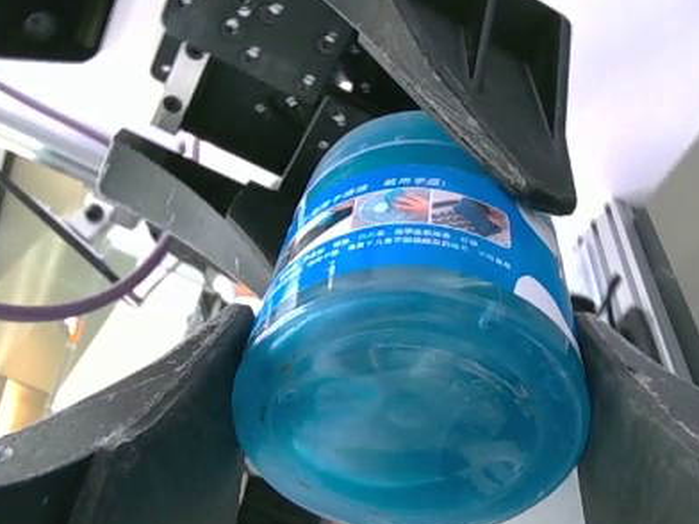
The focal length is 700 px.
distance pixel x=432, y=473 to pixel x=419, y=25 (inches) ... 4
pixel x=535, y=264 observed depth (inches) ... 5
z offset pixel x=532, y=24 from pixel x=419, y=25 (inches) ... 1
pixel x=195, y=444 depth (inches) ... 4
sensor-to-pixel x=177, y=492 distance (inches) ... 4
